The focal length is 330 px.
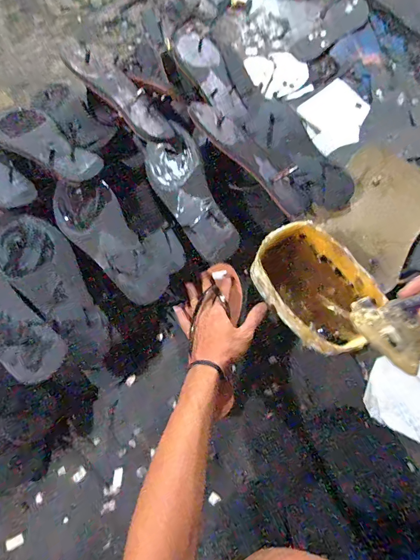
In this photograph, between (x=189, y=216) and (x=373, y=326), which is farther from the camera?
(x=189, y=216)

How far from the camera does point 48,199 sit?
1.622 feet

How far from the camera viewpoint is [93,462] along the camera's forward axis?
1.643 ft

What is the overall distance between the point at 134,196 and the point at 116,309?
0.616ft

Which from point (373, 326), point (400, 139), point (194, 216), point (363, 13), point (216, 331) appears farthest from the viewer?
point (363, 13)

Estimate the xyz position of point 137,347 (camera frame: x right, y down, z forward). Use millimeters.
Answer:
(-119, 108, 534)

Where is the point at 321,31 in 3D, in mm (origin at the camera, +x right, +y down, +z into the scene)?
(257, -577, 749)

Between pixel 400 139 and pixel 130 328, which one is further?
pixel 400 139

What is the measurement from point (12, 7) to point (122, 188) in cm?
69.8

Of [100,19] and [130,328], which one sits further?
[100,19]

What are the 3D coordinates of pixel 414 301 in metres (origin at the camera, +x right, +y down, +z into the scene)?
(0.170, 0.017, 0.285)

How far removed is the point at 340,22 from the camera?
0.755 meters

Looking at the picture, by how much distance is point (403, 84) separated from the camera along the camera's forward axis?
705mm

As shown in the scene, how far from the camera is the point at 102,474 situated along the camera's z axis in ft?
1.633

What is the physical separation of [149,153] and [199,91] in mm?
171

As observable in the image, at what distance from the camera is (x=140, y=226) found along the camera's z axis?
530 mm

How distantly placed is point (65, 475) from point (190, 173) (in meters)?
0.506

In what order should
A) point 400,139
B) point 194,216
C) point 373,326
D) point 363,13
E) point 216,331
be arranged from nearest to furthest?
point 373,326 → point 216,331 → point 194,216 → point 400,139 → point 363,13

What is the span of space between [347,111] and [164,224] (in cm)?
46.4

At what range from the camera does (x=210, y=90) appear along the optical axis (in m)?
0.601

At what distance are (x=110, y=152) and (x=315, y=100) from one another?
45.1cm

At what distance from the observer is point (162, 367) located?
544 millimetres

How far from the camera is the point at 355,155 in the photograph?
2.032 ft
